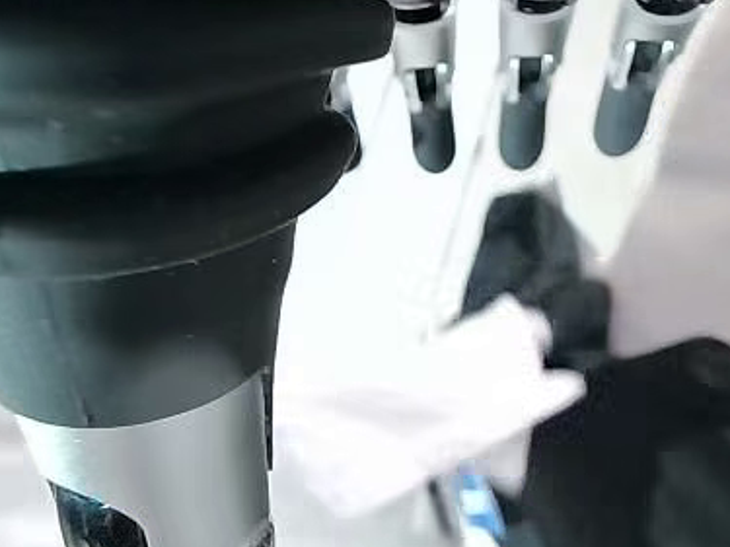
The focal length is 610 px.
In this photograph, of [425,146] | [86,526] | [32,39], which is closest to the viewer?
[32,39]

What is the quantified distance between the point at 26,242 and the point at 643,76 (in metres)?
0.151

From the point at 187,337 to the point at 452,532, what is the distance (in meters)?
0.480

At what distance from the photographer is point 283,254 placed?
0.070 metres

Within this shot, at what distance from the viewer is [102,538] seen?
76mm

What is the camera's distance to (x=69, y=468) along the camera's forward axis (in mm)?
71

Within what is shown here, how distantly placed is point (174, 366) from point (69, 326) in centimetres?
1.0

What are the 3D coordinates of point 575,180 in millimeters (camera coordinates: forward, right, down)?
(498, 174, -77)

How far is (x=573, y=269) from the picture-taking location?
46.5 cm

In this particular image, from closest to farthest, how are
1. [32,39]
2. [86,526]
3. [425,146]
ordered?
[32,39] → [86,526] → [425,146]

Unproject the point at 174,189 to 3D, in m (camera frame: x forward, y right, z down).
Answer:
(0.055, -0.016, -0.007)

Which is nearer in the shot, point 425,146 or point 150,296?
point 150,296

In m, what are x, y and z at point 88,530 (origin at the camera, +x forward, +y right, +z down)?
(0.076, -0.033, 0.031)

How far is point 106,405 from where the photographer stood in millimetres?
65

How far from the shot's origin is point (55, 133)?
0.167 feet

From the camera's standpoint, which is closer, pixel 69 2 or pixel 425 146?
pixel 69 2

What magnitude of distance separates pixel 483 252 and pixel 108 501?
0.504 metres

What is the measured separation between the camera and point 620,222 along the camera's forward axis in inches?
17.40

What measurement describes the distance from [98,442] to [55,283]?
0.066 feet

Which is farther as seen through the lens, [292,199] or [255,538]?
[255,538]

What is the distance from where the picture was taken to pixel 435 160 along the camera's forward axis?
192 mm

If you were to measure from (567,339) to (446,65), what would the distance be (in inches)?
12.06

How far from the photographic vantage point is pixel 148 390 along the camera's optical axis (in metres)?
0.065
